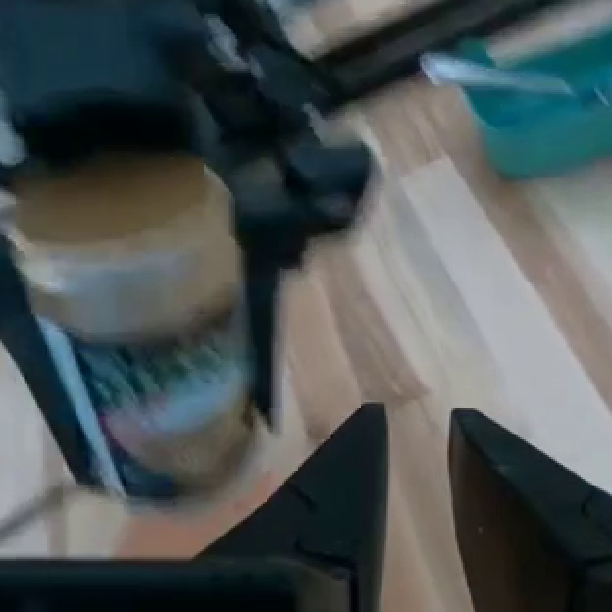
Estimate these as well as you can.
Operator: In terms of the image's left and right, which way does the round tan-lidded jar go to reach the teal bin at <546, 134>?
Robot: Right.
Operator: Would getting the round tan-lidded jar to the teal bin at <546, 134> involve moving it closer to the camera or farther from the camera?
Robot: Farther.
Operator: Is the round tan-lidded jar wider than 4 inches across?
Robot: Nope.
